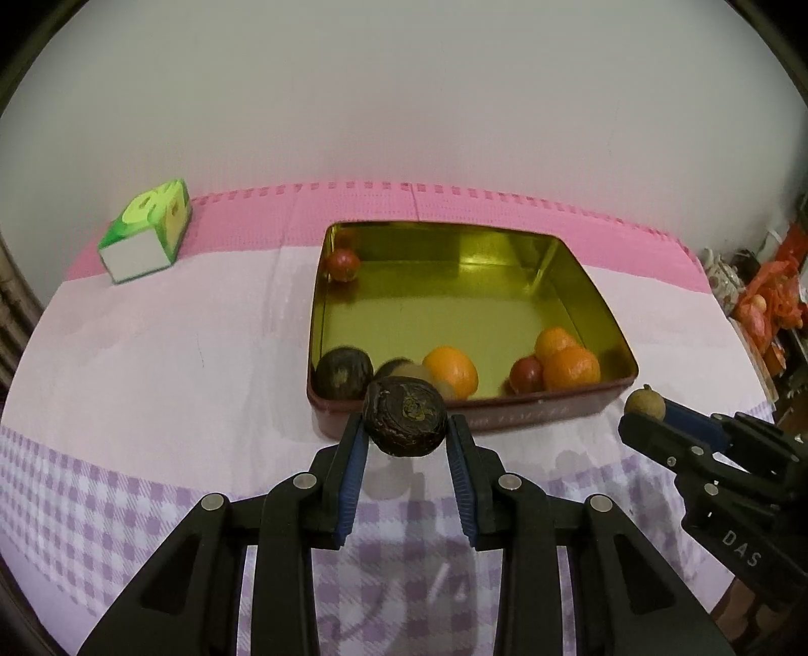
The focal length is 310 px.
Prompt: For someone standing behind the camera and looking the same way, is the tin at column 571, row 404 to their right or left?
Response: Right.

Prompt: Is a left pan the correct fix for the tin at column 571, row 404 being off-centre?
Response: No.

